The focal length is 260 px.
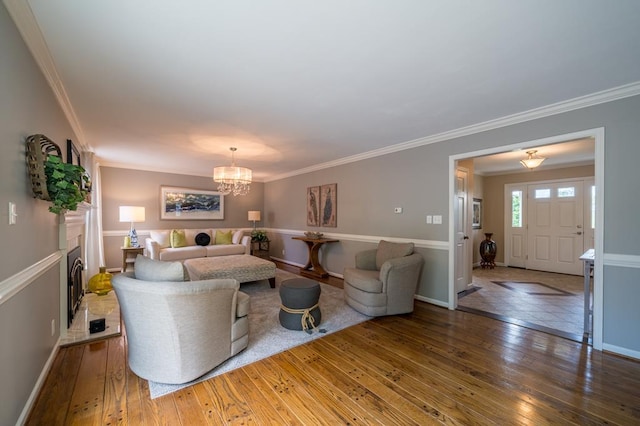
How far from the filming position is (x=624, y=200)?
97.2 inches

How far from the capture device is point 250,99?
2.63 m

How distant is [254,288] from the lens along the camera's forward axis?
15.0 feet

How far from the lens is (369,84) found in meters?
2.35

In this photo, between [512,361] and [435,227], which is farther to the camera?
[435,227]

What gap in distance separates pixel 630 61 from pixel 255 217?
274 inches

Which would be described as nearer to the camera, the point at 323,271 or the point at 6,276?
the point at 6,276

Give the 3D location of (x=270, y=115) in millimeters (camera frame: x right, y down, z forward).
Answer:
(-574, -1131, 3018)

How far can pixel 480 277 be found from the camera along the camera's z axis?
5.59 metres

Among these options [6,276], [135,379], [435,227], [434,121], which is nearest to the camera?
[6,276]

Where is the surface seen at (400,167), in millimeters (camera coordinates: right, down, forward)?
(1340, -757, 4328)

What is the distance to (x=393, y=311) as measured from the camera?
3371 millimetres

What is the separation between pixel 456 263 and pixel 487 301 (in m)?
0.93

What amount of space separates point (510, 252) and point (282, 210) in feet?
19.8

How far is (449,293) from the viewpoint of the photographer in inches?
146

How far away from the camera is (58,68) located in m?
2.11

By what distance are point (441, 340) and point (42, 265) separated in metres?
3.68

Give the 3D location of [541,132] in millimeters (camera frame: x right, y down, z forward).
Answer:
(2497, -907, 2932)

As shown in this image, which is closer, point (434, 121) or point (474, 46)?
point (474, 46)

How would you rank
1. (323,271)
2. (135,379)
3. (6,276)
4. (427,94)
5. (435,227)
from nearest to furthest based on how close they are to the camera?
(6,276)
(135,379)
(427,94)
(435,227)
(323,271)

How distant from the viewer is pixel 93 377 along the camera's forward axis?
2.12 meters

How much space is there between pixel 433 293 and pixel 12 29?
481 centimetres

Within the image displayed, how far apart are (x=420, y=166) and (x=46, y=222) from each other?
4.40m
